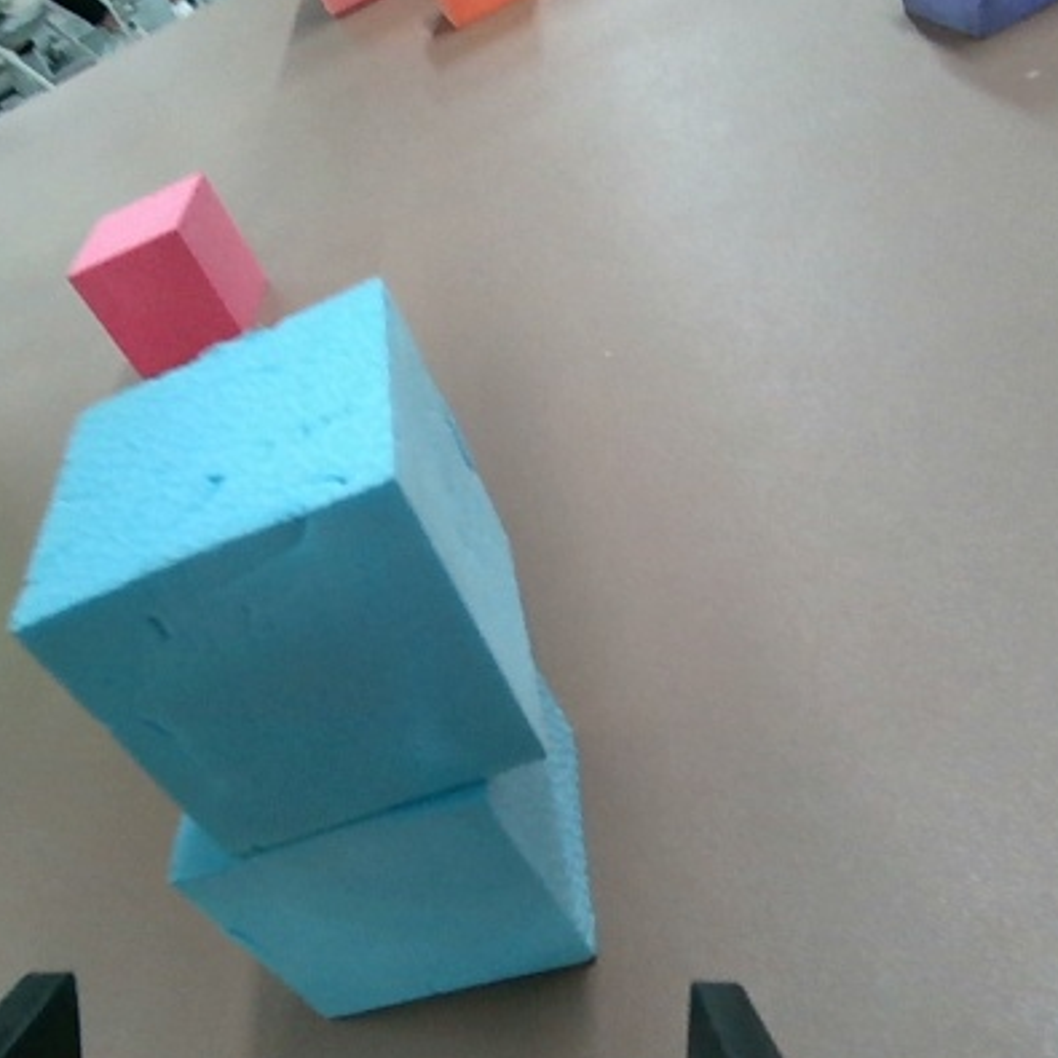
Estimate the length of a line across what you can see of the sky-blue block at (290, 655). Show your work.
Physical span ≈ 8.3 cm
Endpoints: (169, 373), (359, 816)
Span in the image = sqrt((359 - 169)^2 + (816 - 373)^2) = 482 px
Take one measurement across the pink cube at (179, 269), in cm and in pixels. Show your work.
Physical span ≈ 7.9 cm
Endpoints: (98, 315), (241, 236)
Span in the image = sqrt((241 - 98)^2 + (315 - 236)^2) = 163 px
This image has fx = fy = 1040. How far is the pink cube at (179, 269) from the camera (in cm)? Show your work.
Depth = focal length * physical span / span in the image = 1040 * 7.9 / 163 = 50.4 cm
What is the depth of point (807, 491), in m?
0.273
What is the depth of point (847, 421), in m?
0.284
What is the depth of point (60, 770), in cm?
32.1
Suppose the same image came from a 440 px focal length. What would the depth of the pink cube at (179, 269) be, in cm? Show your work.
Depth = focal length * physical span / span in the image = 440 * 7.9 / 163 = 21.3 cm
